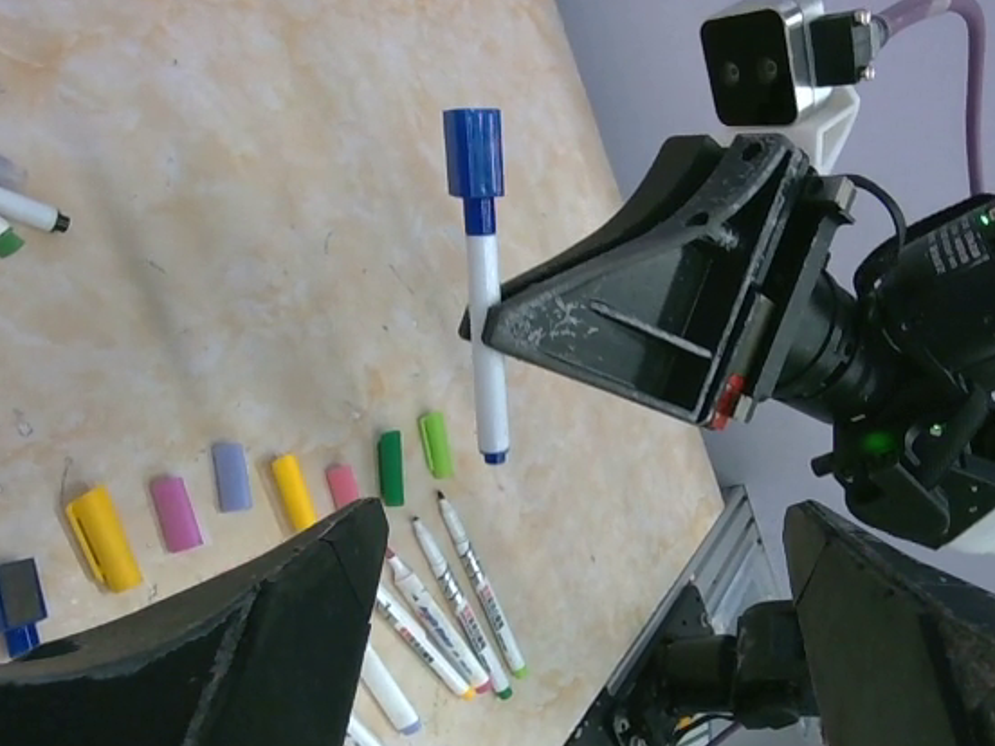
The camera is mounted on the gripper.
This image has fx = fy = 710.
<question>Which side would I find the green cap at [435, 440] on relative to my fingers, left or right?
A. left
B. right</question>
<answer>A</answer>
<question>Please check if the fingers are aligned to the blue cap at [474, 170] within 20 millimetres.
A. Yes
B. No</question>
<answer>B</answer>
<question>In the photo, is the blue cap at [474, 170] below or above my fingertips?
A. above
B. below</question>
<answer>A</answer>
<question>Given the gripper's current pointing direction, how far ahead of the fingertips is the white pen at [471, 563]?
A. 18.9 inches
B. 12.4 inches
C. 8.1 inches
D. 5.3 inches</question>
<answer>D</answer>
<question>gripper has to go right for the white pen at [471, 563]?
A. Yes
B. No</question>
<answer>B</answer>
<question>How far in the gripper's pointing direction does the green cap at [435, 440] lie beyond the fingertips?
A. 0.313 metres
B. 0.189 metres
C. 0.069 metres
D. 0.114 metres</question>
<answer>B</answer>
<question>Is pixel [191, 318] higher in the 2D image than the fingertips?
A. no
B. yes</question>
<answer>B</answer>
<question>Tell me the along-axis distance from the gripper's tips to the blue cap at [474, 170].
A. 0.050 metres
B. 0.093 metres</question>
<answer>B</answer>
